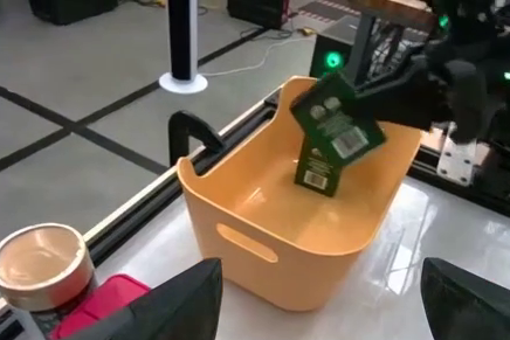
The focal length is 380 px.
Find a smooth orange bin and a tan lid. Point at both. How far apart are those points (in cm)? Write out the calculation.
Smooth orange bin: at (280, 262), depth ≈ 31.5 cm
Tan lid: at (40, 268), depth ≈ 25.6 cm
Difference across the image ≈ 16.2 cm
Depth difference = 31.5 − 25.6 = 5.9 cm
Total distance = √(difference across the image² + depth difference²) = √(16.2² + 5.9²) = 17.2 cm
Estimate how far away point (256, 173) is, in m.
0.50
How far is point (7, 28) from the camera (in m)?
2.67
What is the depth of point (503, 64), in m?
0.30
